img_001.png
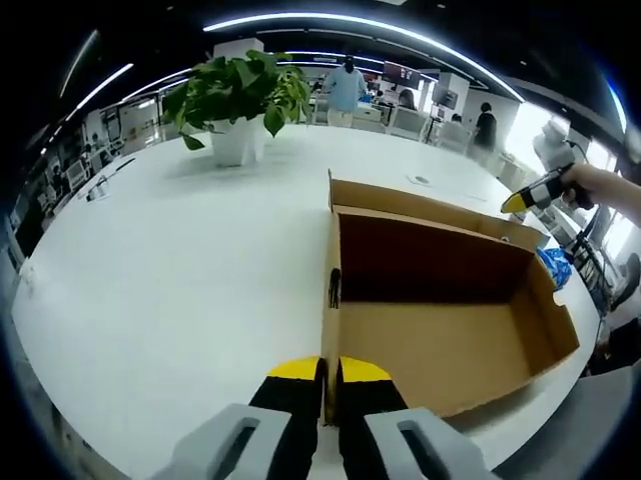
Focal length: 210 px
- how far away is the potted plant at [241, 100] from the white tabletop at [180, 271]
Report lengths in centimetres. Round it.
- They're about 34 cm apart.
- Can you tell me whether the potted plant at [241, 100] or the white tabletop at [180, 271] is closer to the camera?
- The white tabletop is in front.
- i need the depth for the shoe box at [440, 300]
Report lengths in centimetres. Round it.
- I'd say 22 cm.
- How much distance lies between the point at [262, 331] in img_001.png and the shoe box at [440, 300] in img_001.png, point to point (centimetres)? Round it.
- About 20 cm.
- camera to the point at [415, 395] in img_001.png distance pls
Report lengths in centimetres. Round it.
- It's 14 cm away.
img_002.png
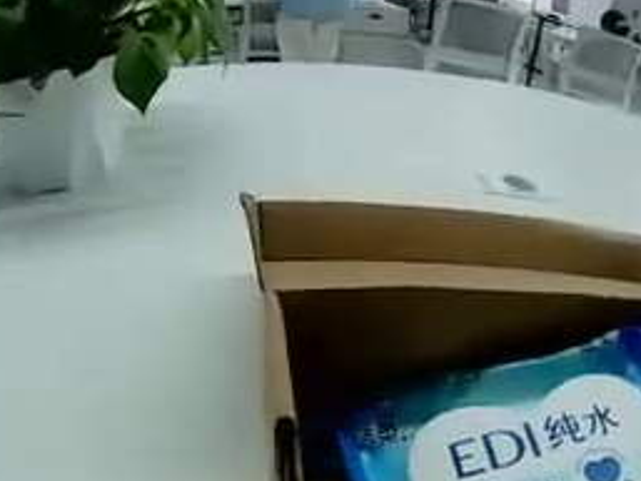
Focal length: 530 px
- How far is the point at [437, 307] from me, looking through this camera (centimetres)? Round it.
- That's 21 cm.
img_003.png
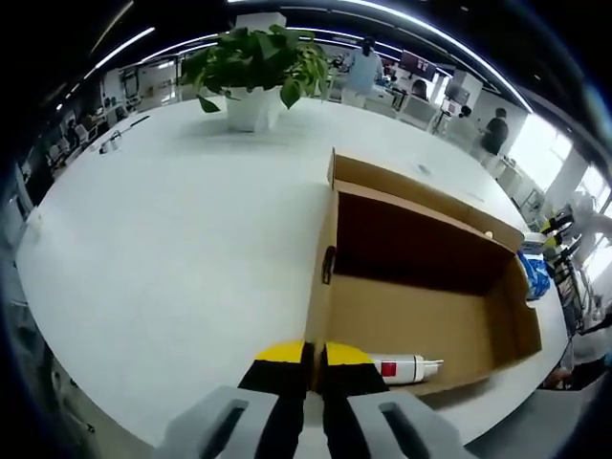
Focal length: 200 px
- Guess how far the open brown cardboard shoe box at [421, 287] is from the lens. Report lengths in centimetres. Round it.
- It's about 22 cm away.
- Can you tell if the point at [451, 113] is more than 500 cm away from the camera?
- No
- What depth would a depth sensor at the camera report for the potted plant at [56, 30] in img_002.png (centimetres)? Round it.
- The depth is 38 cm.
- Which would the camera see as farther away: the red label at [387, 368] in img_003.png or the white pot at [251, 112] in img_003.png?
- Probably the white pot.
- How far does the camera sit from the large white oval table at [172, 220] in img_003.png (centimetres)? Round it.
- Its depth is about 24 cm.
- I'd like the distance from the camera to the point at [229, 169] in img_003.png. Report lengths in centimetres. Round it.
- 32 cm, roughly.
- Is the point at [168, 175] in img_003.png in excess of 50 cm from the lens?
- No
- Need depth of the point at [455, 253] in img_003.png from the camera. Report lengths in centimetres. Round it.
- 20 cm.
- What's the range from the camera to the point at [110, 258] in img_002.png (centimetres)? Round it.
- Roughly 38 cm from the viewpoint.
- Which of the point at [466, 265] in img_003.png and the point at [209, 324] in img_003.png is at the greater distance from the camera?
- It's the point at [466, 265] in img_003.png.
